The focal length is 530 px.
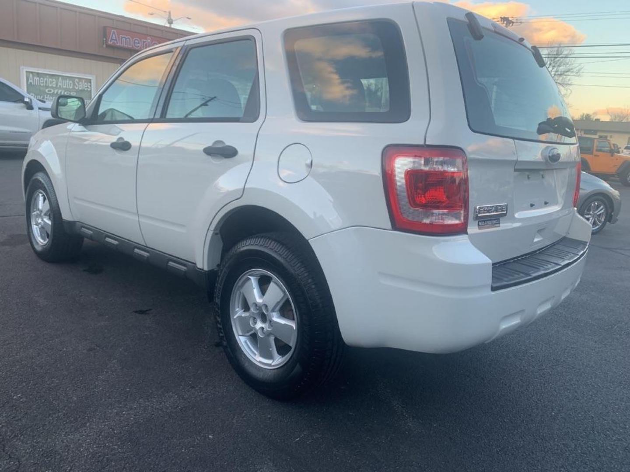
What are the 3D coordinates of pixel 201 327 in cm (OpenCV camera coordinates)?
(-79, 64, 366)

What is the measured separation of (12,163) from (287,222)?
461 inches

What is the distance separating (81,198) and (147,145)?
1.12 m

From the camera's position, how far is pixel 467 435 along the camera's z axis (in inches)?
102

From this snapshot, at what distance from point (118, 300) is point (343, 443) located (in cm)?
231

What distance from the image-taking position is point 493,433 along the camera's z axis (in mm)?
2615

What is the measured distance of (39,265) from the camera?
475 cm

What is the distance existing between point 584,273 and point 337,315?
15.0ft

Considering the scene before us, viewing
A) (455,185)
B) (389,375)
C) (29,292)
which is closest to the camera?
(455,185)

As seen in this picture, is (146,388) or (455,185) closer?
(455,185)

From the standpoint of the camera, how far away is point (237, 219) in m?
2.94

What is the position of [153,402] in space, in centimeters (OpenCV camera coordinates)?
(-82, 85, 268)

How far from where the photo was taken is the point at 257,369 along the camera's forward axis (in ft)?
9.23

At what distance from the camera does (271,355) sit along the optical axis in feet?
9.20

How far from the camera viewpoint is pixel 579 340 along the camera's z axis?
12.8ft

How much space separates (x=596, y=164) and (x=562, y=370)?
2026 cm

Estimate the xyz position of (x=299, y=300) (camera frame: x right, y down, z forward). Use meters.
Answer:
(-0.07, 0.31, 2.51)

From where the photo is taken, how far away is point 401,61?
232cm

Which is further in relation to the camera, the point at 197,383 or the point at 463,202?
the point at 197,383

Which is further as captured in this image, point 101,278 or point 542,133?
point 101,278

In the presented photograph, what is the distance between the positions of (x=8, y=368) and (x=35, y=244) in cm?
230

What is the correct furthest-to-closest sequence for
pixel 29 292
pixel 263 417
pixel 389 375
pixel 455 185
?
pixel 29 292, pixel 389 375, pixel 263 417, pixel 455 185

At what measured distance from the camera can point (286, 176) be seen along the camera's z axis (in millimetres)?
2549
